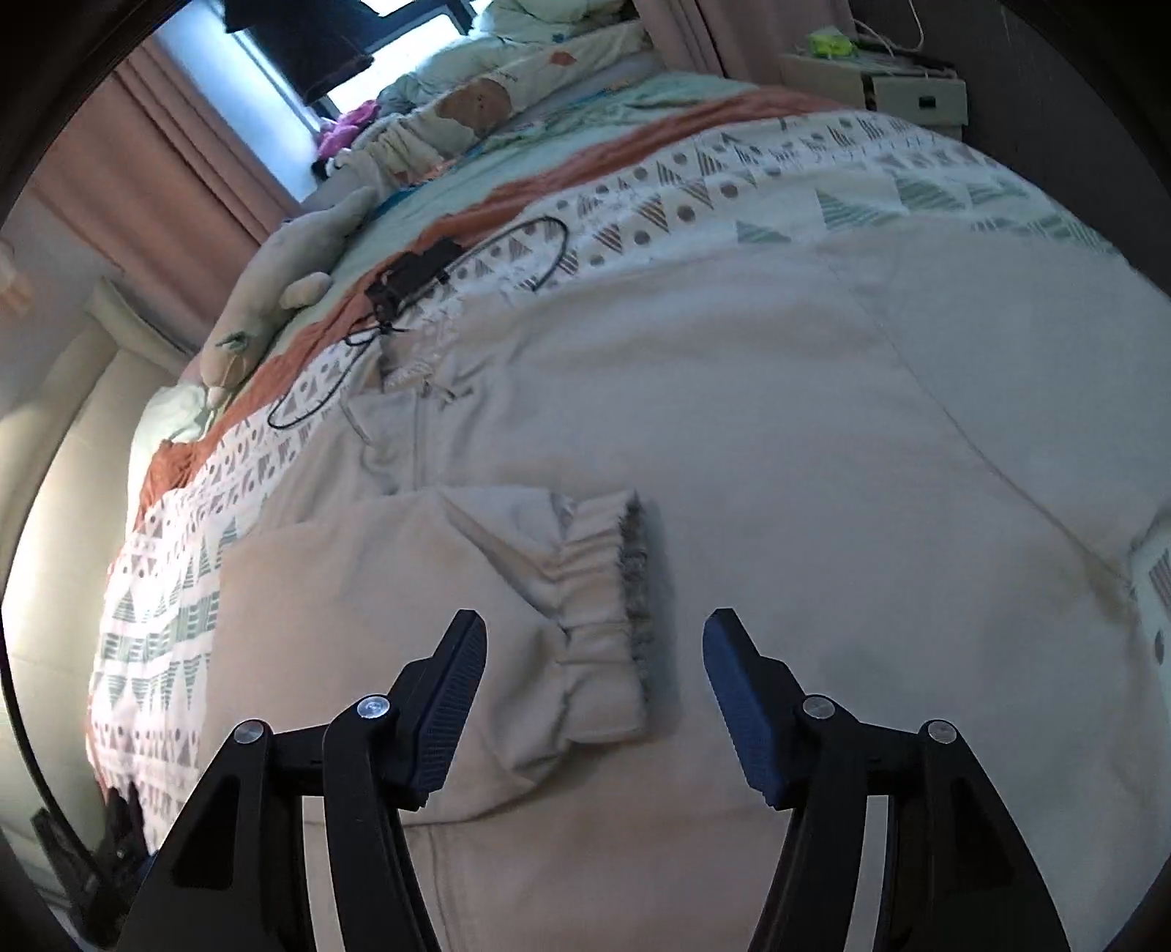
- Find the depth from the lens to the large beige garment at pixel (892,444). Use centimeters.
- around 18.7 centimeters
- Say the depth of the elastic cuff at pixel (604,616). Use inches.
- around 7.2 inches
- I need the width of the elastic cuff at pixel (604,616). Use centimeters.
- around 3.9 centimeters
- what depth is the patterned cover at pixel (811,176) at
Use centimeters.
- around 29.7 centimeters
